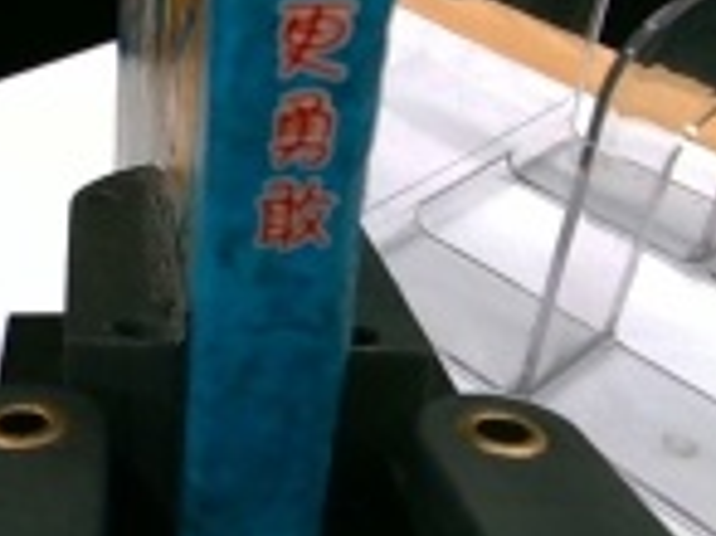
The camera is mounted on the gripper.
Prompt: How far away does the spot at pixel 494,509 sit from the point where this was shot?
Response: 70 millimetres

Prompt: Which is nearest the camera out of the spot at pixel 513,109 and the spot at pixel 250,202?
Response: the spot at pixel 250,202

Prompt: Give me the depth of the spot at pixel 698,518.
Response: 311 millimetres

Prompt: Next, the distance between the spot at pixel 494,509 and the spot at pixel 513,109.
Response: 419 millimetres

